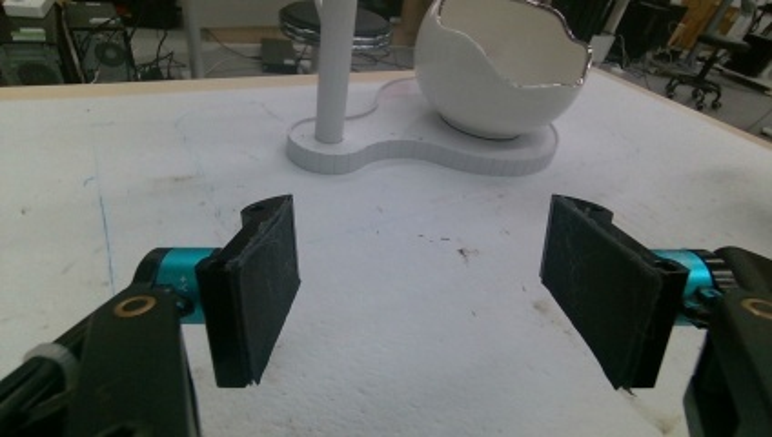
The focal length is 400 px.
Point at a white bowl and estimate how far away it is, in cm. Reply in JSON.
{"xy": [516, 97], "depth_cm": 27.4}
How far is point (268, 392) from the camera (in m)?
0.150
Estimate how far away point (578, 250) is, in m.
0.093
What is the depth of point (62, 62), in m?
1.125
